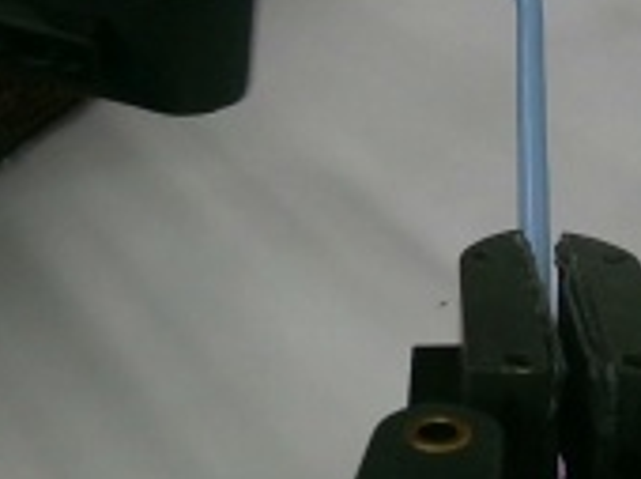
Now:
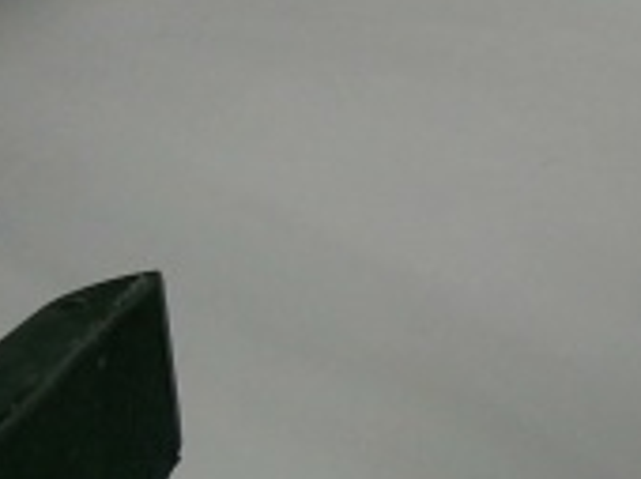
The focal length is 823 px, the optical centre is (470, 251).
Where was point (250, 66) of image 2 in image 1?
out of view
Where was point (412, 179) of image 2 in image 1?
out of view
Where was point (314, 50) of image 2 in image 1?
out of view
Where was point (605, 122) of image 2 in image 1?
out of view
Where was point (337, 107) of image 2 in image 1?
out of view
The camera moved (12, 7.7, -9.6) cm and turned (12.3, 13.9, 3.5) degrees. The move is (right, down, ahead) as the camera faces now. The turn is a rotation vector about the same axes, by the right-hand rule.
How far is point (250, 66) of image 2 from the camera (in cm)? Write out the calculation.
In image 1: out of view, so can't triangulate
Depth ≈ 35.7 cm
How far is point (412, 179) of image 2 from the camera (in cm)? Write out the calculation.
In image 1: out of view, so can't triangulate
Depth ≈ 29.9 cm
